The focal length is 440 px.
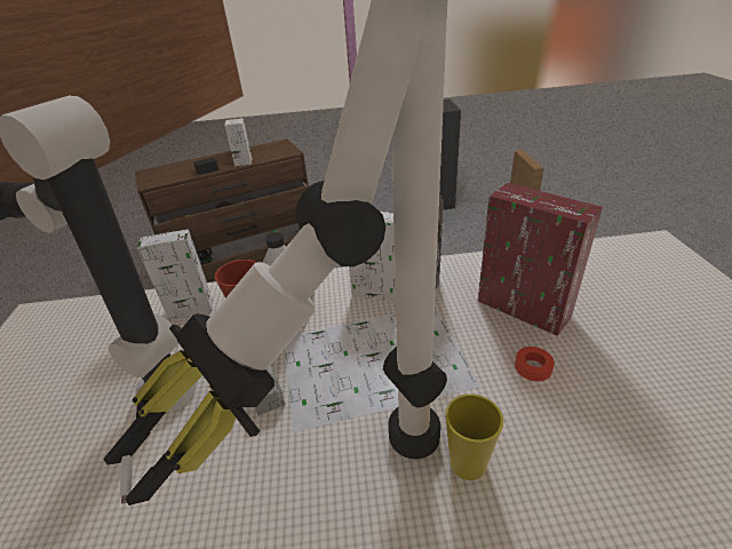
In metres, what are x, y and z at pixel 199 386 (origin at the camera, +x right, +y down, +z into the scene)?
(-0.277, 0.186, 0.733)

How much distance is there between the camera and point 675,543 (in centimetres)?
50.0

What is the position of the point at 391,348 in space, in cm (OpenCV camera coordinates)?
(4.5, 13.0, 77.5)

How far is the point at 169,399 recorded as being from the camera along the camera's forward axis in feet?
1.291

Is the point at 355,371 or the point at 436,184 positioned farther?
the point at 355,371

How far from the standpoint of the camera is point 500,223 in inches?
29.15

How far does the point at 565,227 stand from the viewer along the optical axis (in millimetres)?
665

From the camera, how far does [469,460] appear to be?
1.766 feet

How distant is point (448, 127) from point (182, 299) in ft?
6.867

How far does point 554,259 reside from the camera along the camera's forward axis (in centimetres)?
70.4

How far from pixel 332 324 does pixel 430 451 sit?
0.318 metres

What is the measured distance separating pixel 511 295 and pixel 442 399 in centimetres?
24.4

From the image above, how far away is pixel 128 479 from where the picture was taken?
38.5 centimetres

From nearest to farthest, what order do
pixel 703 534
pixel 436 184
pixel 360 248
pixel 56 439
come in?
pixel 360 248
pixel 436 184
pixel 703 534
pixel 56 439

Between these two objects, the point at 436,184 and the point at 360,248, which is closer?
the point at 360,248

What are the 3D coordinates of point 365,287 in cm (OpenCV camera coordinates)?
(-0.1, 2.6, 87.6)

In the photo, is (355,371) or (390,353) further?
(355,371)

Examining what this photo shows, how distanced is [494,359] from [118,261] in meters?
0.580

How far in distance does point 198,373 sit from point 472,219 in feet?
8.295

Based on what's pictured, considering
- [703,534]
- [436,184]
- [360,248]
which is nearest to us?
[360,248]

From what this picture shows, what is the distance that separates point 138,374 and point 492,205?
60.7cm

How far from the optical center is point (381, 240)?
37.2 centimetres

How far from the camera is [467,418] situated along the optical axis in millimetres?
579
